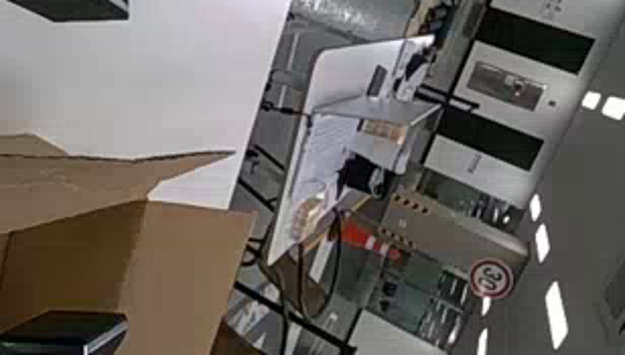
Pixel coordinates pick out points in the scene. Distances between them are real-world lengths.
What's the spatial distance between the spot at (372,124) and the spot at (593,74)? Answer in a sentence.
The distance of the spot at (372,124) from the spot at (593,74) is about 7.73 m.
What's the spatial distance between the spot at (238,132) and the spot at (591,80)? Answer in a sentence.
The distance of the spot at (238,132) from the spot at (591,80) is about 8.62 m.
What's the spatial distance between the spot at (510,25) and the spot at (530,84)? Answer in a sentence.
The distance of the spot at (510,25) from the spot at (530,84) is about 1.13 m.
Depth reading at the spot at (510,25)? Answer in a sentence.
From the lens, the spot at (510,25) is about 7.68 m away.
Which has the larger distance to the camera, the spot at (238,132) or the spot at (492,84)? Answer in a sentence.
In this photo, of the spot at (238,132) and the spot at (492,84), the more distant one is the spot at (492,84).
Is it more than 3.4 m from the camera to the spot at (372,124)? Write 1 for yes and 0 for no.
0
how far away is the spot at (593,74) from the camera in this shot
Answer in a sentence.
The spot at (593,74) has a depth from the camera of 7.34 m.
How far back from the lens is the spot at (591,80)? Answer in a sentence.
Along the camera's viewing axis, the spot at (591,80) is 7.37 m out.
